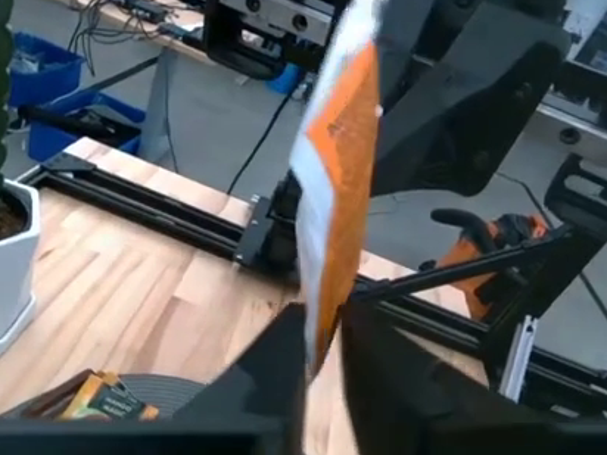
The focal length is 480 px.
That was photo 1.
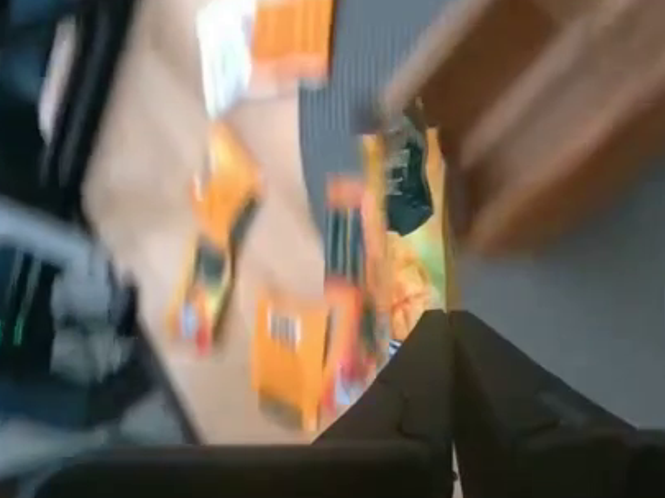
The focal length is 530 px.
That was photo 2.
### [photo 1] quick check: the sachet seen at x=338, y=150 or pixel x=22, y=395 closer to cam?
The sachet seen at x=338, y=150.

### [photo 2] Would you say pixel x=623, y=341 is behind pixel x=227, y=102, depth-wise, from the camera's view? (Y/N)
N.

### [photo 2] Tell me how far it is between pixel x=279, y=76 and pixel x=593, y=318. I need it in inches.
9.6 inches.

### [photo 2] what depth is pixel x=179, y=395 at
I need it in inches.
17.3 inches.

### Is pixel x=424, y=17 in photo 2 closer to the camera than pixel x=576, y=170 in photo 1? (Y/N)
N.

